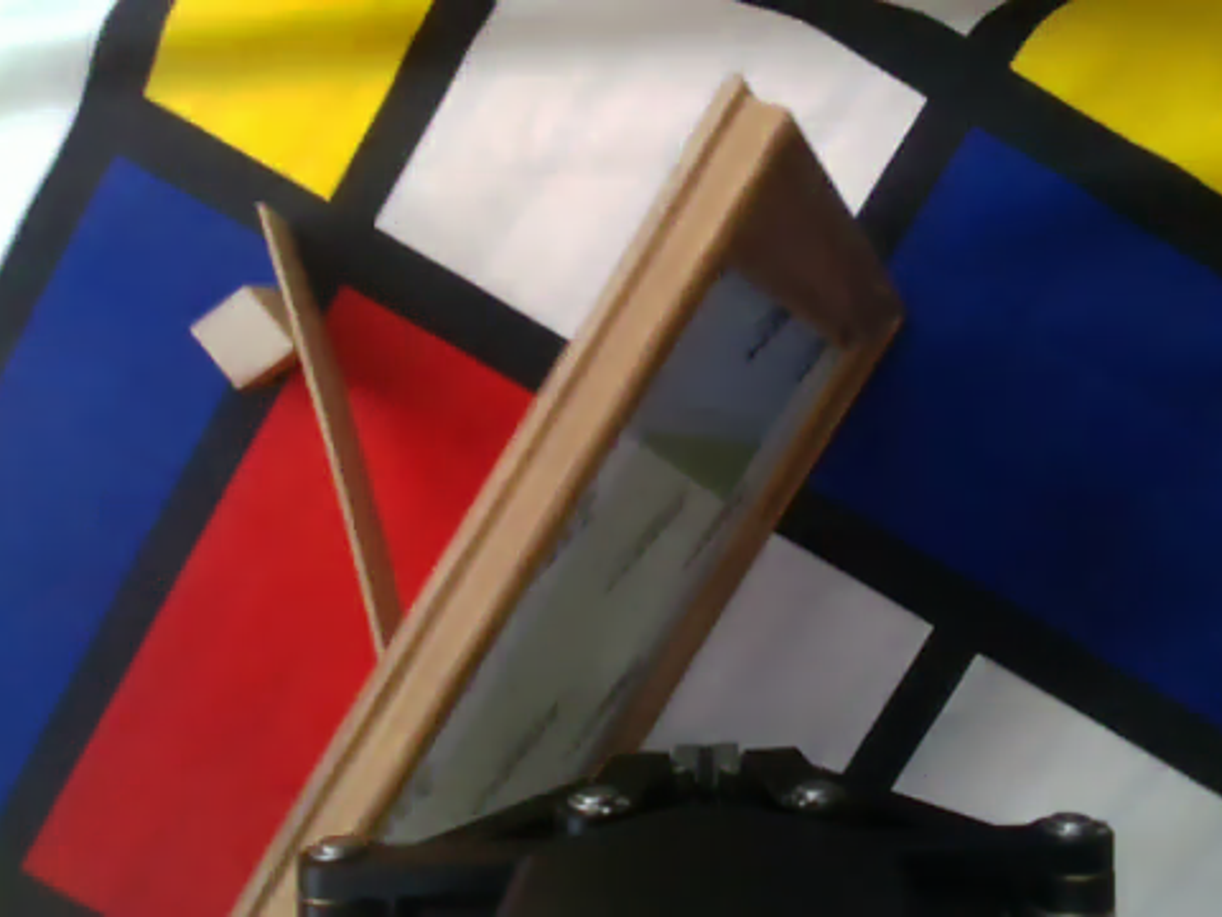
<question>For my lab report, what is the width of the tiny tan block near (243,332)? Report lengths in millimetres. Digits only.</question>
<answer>32</answer>
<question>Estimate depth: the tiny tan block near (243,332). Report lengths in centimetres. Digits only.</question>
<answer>44.5</answer>
